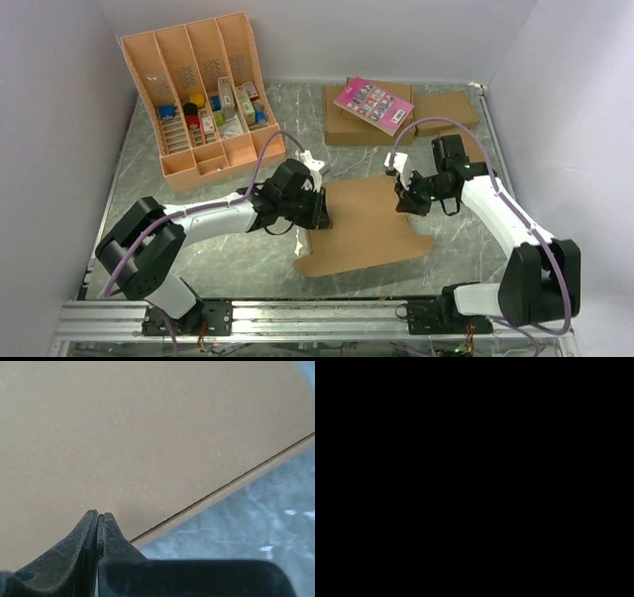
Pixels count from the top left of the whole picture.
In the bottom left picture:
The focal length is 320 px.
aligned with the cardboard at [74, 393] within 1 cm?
no
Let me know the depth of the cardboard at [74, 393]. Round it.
16 cm
